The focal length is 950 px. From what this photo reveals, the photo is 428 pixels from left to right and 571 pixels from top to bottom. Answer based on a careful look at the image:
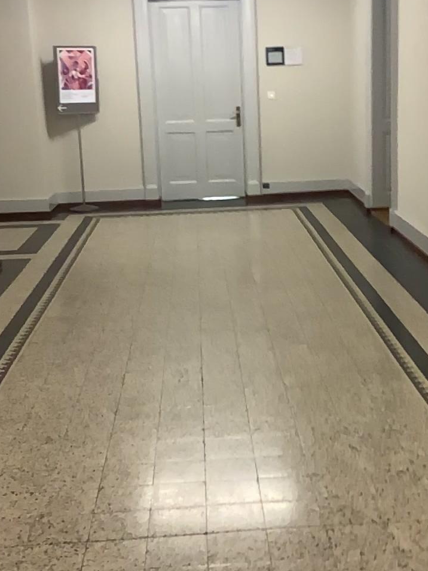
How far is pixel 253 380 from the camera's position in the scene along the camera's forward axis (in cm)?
471

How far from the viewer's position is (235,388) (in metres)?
4.60

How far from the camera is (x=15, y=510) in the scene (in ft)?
11.4

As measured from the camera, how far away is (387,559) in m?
3.01

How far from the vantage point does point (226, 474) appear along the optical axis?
3.69 metres

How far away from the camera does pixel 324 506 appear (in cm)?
340
